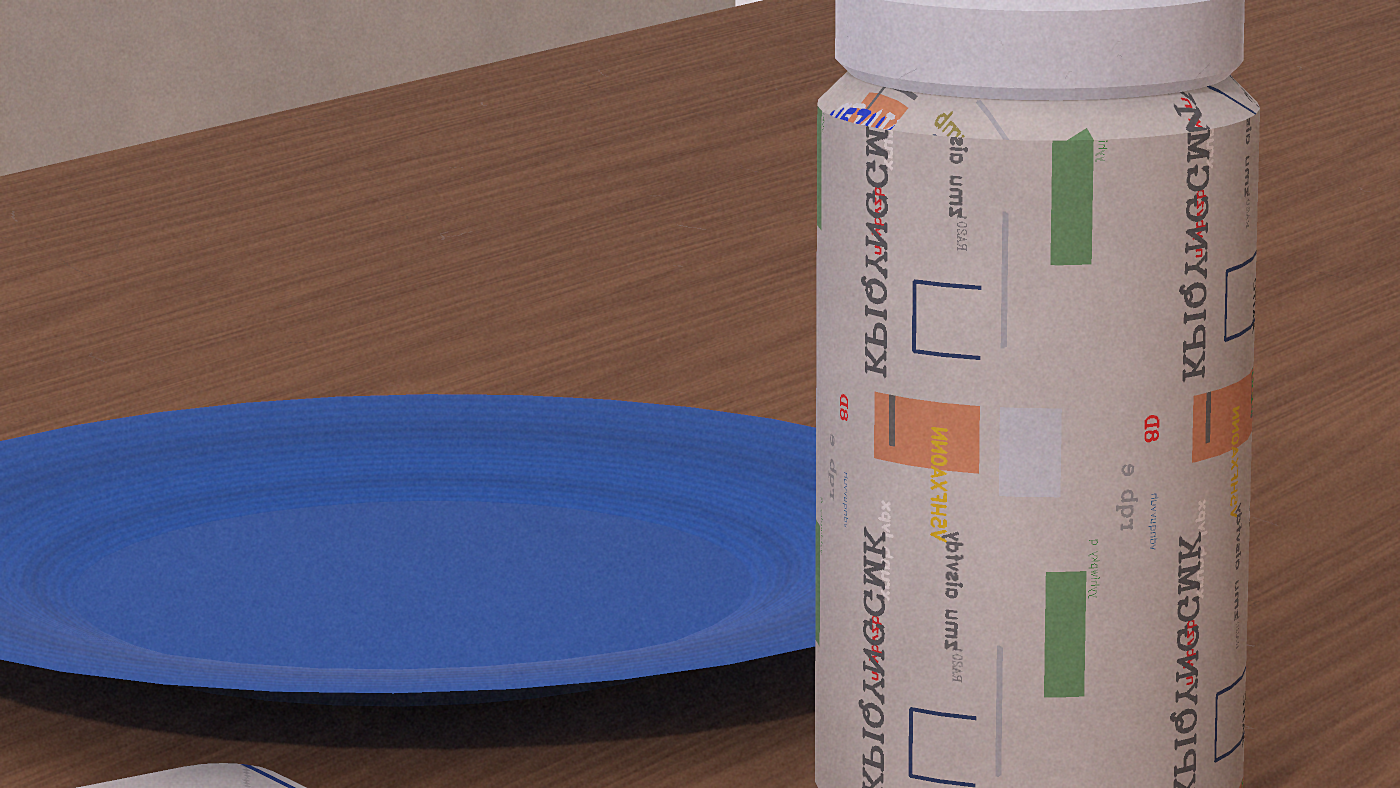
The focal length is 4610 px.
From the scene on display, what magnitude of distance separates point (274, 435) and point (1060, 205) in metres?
0.278

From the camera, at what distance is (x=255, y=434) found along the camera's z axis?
35.16 inches

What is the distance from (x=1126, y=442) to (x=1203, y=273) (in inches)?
1.06

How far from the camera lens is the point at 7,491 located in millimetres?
851

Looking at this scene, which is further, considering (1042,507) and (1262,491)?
(1262,491)

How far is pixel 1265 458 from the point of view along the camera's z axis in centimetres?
93.4

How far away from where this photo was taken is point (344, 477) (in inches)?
34.64

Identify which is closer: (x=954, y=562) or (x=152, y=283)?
(x=954, y=562)

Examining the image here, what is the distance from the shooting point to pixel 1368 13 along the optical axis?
5.123ft

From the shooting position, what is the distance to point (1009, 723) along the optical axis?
0.669 m

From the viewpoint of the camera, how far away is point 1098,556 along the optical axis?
2.179ft

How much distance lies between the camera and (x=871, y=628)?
26.68 inches

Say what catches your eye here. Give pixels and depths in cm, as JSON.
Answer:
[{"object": "plate", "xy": [408, 546], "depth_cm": 84.1}]

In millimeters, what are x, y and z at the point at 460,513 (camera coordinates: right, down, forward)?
(-45, 22, 865)

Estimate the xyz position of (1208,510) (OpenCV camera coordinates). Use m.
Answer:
(0.074, 0.017, 0.673)

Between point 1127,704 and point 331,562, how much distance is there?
20.6cm

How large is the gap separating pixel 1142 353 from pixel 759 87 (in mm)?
754
